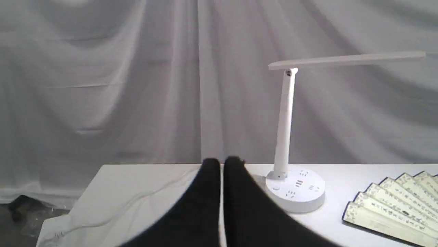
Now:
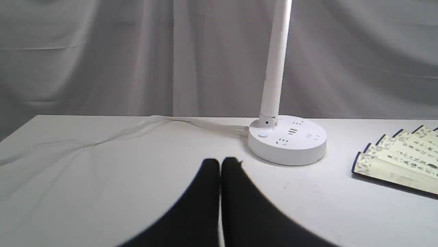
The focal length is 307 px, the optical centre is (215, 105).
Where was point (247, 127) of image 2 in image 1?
[264, 178]
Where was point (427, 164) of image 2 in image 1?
[401, 211]
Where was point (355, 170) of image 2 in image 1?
[344, 218]
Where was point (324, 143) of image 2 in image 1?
[323, 194]
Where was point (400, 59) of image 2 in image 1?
[406, 85]
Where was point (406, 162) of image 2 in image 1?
[384, 210]
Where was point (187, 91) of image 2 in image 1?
[212, 118]
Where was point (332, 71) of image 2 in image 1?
[343, 97]
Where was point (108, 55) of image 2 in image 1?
[144, 89]
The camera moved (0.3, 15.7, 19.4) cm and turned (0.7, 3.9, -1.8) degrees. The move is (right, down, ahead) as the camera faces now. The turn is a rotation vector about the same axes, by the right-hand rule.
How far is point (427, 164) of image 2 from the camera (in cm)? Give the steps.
Match in image 1: (401, 211)
Lens distortion: small
Without the rotation = (401, 211) rotated by (-0.7, -3.9, 1.8) degrees = (371, 216)
Shift in x = 371 - 427 = -56 px
Pixels from centre = 371 - 215 = 156 px
Depth = (focal length * move right - pixels from centre * move ahead) / shift = (307 * 0.3 - 156 * 19.4) / (-56) = (92.1 - 3026.4) / (-56) = -2934.3 / (-56) = 52.4 cm
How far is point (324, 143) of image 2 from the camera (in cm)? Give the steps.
Match in image 1: (323, 194)
Lens distortion: small
Without the rotation = (323, 194) rotated by (-0.7, -3.9, 1.8) degrees = (298, 199)
Shift in y = 199 - 143 = 56 px
Pixels from centre = 199 - 105 = 94 px
Depth = (focal length * move down - pixels from centre * move ahead) / shift = (307 * 15.7 - 94 * 19.4) / 56 = (4819.9 - 1823.6) / 56 = 2996.3 / 56 = 53.5 cm
